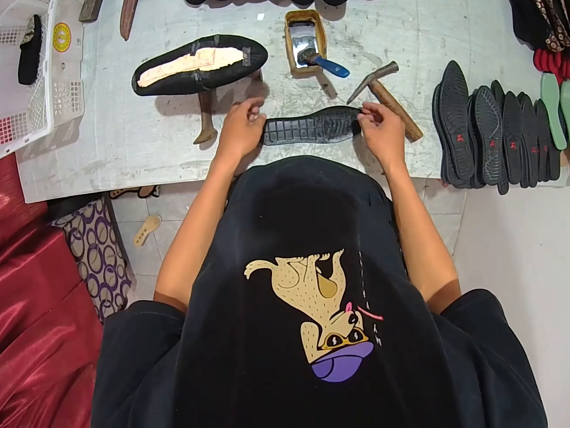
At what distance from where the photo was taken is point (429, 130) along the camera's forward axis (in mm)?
553

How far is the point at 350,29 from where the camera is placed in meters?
0.477

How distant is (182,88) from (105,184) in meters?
0.419

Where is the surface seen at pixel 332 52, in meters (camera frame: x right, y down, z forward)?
(0.095, -0.350, 0.504)

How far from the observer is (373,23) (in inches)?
18.32

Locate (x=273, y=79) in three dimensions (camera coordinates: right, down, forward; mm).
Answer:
(-28, -286, 529)

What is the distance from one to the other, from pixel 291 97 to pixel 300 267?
15.91 inches

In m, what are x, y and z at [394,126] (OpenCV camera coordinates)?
(0.192, -0.158, 0.437)

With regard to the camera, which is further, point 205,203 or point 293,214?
point 205,203

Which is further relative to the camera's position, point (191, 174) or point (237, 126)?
point (191, 174)

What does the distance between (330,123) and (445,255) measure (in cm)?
36.2

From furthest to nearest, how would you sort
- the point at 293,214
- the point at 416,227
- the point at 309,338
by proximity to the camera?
the point at 416,227, the point at 293,214, the point at 309,338

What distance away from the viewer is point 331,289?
9.51 inches

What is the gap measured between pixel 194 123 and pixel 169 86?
0.633ft

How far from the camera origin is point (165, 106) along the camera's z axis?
1.799 ft

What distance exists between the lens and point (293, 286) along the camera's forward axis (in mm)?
252

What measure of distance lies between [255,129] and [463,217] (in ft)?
4.853

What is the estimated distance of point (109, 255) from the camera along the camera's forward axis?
4.128ft

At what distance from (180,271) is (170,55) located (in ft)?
1.104

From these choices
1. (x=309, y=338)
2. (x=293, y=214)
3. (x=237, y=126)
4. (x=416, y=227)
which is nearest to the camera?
(x=309, y=338)

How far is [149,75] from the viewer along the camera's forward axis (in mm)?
370

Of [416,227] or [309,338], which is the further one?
[416,227]

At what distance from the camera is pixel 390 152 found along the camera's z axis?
43.3 centimetres
